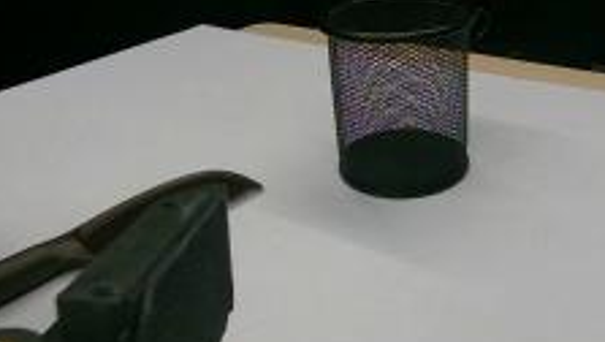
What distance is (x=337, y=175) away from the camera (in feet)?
1.232

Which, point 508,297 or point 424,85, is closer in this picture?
point 508,297

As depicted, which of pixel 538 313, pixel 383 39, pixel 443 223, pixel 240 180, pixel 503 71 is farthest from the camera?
pixel 503 71

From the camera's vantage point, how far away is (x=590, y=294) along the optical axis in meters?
0.252

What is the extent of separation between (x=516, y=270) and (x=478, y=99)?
0.210m

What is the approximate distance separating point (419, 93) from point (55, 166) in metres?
0.264

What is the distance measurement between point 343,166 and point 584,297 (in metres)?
0.163

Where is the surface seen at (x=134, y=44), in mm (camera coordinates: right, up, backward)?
(-407, 311, -1534)

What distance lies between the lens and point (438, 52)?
29.9 centimetres

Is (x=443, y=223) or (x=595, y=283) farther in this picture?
(x=443, y=223)

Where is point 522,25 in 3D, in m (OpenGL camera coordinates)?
(0.770, 0.510, -1.989)

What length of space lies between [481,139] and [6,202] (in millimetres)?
309

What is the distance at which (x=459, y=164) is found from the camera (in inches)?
13.53

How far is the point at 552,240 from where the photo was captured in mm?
289

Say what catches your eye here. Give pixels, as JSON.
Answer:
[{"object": "comb", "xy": [137, 213]}, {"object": "mesh cup", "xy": [400, 96]}]

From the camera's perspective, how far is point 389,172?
33.6cm

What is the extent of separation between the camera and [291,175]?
38.3 centimetres

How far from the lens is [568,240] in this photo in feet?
0.943
